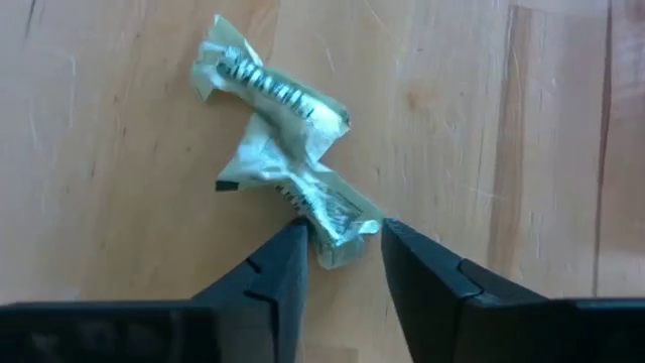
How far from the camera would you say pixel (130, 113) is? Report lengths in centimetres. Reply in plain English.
From the lens, pixel (130, 113) is about 10.6 centimetres away.
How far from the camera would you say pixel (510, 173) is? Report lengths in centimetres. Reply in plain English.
From the lens, pixel (510, 173) is about 12.1 centimetres away.
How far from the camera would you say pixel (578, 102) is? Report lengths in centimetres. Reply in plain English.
From the lens, pixel (578, 102) is about 12.7 centimetres away.
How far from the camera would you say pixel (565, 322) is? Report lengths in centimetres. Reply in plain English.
From the lens, pixel (565, 322) is about 4.1 centimetres away.
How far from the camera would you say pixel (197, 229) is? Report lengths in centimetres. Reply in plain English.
From the lens, pixel (197, 229) is about 10.6 centimetres away.
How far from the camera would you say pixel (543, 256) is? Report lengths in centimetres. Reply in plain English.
From the lens, pixel (543, 256) is about 12.0 centimetres away.
